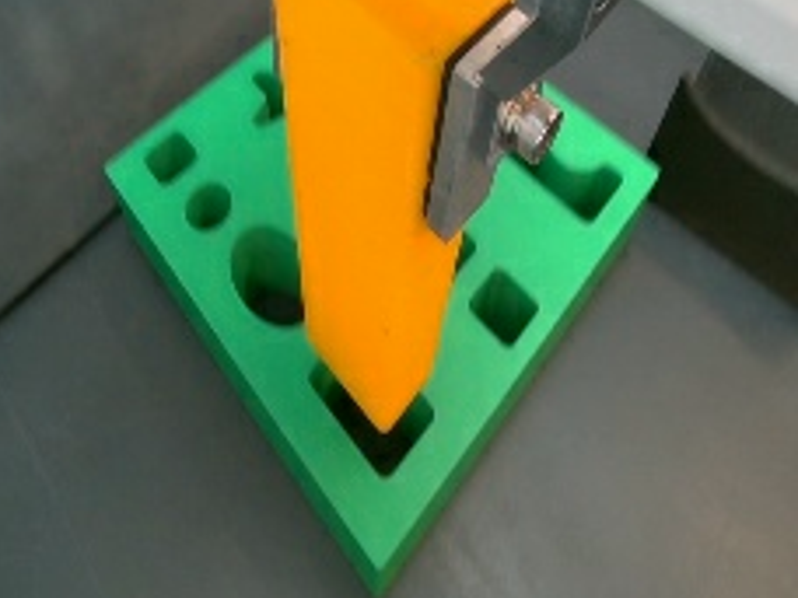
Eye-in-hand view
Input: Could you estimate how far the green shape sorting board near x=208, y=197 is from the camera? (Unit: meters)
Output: 0.322
